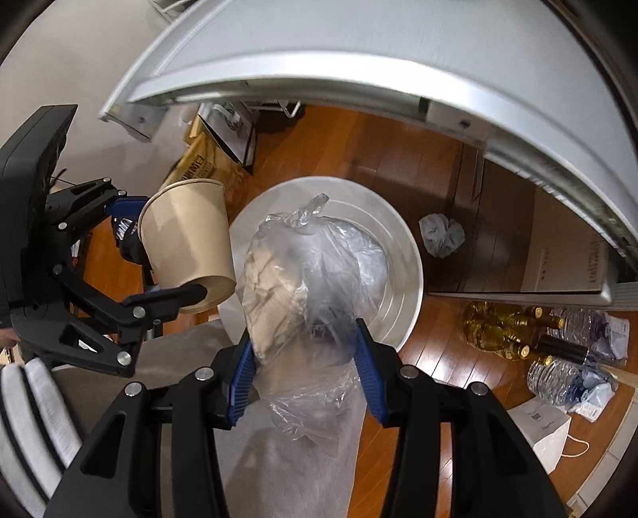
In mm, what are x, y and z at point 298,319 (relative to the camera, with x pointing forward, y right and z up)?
(89, -3, -19)

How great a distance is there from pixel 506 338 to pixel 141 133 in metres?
0.846

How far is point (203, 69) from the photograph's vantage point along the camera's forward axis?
0.301 ft

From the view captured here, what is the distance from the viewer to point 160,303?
0.389 feet

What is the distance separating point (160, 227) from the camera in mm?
150

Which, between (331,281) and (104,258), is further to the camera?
(104,258)

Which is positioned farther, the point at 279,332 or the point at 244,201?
the point at 244,201

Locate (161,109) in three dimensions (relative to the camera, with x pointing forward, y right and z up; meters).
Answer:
(0.148, -0.123, 0.134)

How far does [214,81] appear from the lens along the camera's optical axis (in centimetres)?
8.8

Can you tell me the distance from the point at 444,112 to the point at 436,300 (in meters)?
0.744

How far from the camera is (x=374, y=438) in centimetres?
70.4

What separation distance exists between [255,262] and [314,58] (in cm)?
9.3

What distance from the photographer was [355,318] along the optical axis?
0.108 m

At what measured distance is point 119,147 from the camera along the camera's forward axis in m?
0.450

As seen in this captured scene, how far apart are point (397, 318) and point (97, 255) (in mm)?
1724

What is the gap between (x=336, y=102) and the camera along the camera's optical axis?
0.093m

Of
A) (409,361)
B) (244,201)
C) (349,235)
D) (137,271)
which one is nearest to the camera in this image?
(349,235)
